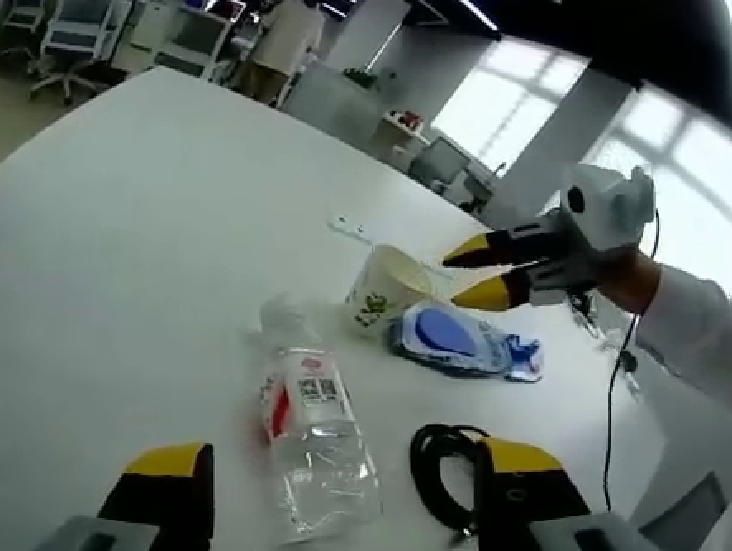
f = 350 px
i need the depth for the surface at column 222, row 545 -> 137 mm
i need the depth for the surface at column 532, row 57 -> 3272 mm
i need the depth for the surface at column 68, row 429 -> 128 mm
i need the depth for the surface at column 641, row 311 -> 260 mm
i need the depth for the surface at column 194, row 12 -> 1668 mm
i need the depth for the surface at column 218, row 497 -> 160 mm
